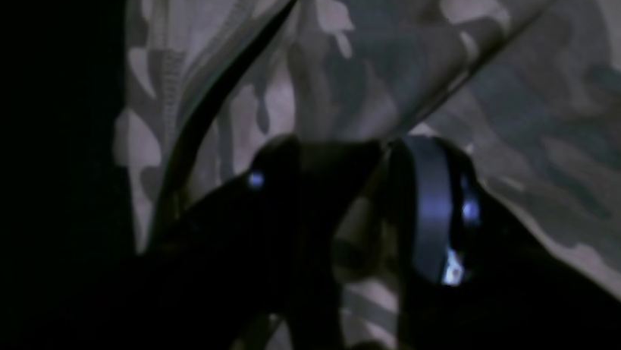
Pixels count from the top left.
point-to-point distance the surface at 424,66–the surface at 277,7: 55 mm.
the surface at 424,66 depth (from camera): 125 mm.
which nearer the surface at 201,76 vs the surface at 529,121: The surface at 529,121.
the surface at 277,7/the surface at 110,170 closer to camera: The surface at 277,7.
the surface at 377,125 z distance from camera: 127 mm.
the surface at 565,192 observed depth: 115 mm.
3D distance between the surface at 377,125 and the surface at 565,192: 60 mm.
